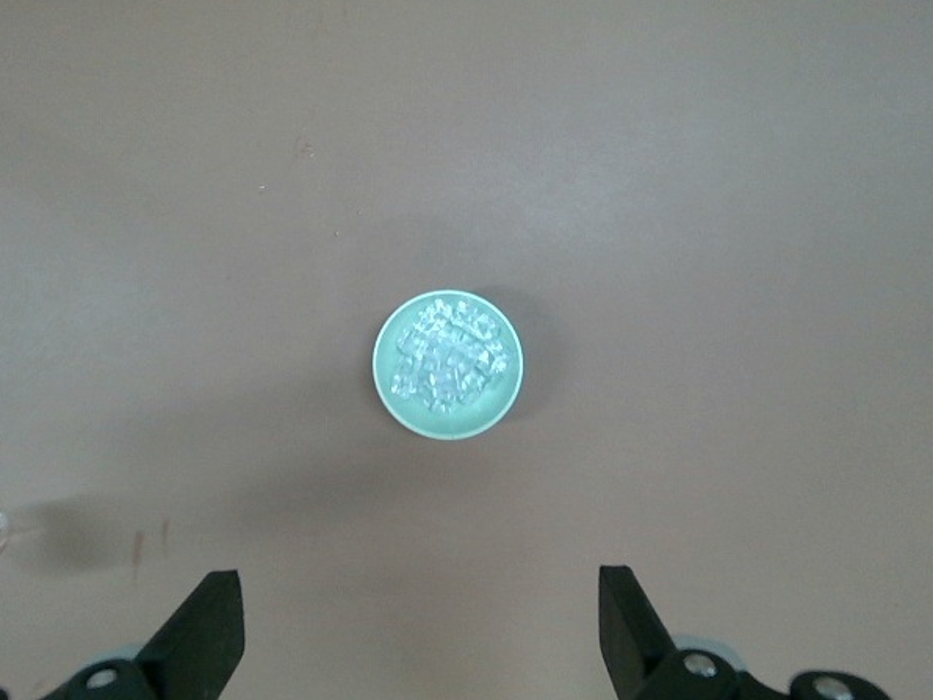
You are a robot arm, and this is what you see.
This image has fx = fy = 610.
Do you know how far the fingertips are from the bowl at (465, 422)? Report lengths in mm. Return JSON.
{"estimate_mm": 401}

